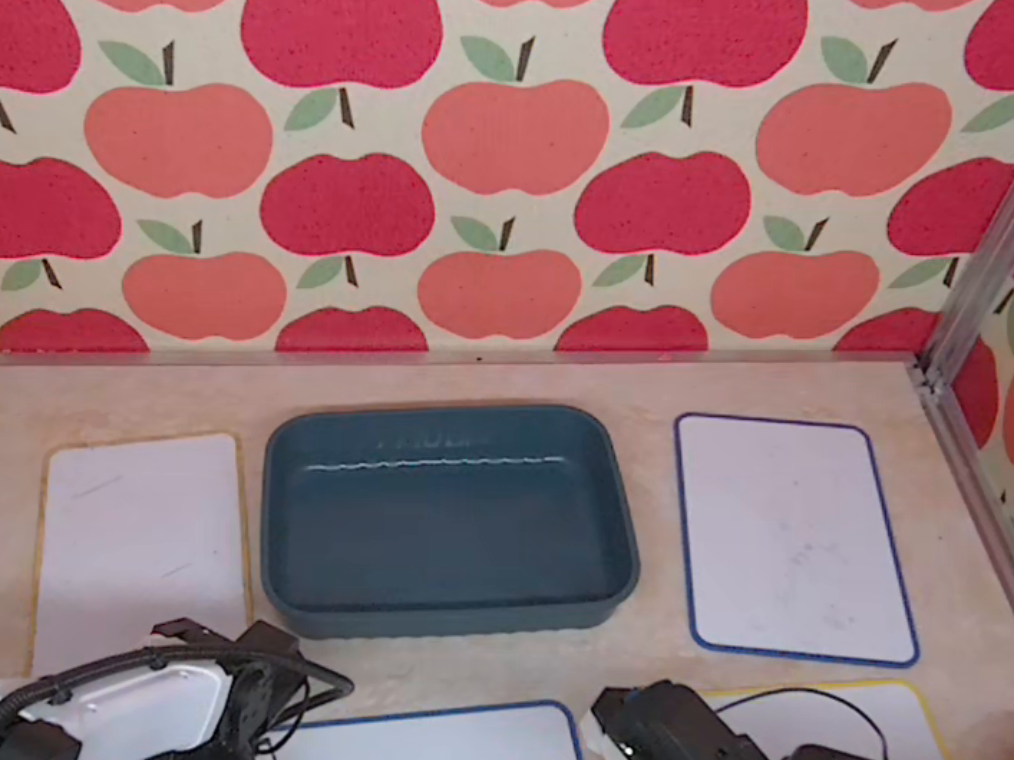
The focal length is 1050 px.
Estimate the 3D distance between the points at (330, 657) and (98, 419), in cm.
40.7
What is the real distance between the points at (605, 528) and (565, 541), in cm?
4.3
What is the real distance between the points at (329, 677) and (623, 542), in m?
0.354
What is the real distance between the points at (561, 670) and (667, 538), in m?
0.195
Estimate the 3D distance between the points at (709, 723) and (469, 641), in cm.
34.4
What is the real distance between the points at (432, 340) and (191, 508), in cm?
36.5
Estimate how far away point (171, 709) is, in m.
0.610
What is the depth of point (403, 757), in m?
0.916
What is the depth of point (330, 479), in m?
1.120
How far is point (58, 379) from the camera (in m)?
1.223
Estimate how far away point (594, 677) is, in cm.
97.5
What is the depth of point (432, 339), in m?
1.260
